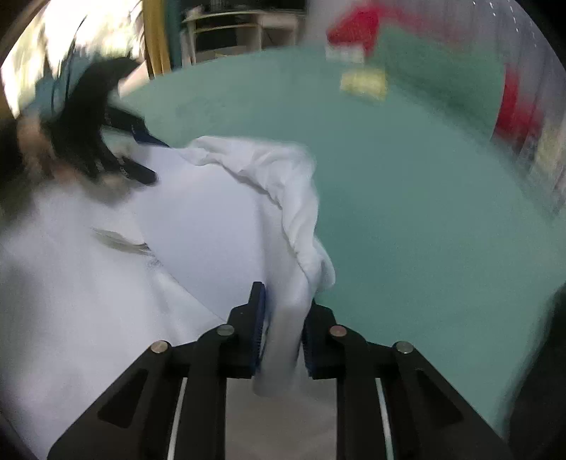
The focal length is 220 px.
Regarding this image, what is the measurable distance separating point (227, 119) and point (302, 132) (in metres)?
0.142

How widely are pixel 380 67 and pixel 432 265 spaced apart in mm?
931

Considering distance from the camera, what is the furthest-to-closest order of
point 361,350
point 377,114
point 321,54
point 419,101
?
point 321,54, point 419,101, point 377,114, point 361,350

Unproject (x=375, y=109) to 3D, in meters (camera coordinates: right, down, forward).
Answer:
(0.223, -0.296, 0.421)

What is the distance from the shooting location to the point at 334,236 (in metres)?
0.216

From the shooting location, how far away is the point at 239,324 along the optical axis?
0.289 ft

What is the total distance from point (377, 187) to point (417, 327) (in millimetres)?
179

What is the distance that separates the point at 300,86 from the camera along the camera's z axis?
18.63 inches

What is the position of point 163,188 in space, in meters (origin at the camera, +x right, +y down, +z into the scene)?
(-0.109, -0.043, 0.178)

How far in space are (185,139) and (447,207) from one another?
428 mm

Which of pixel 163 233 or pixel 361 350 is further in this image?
pixel 163 233

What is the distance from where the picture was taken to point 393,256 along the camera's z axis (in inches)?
8.08

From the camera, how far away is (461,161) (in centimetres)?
34.0

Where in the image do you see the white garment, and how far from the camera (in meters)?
(283, 339), 0.092 meters

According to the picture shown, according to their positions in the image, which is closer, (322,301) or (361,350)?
(361,350)

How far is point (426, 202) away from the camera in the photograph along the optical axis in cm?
25.4

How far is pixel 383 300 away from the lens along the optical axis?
0.179 metres

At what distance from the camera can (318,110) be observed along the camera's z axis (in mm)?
383
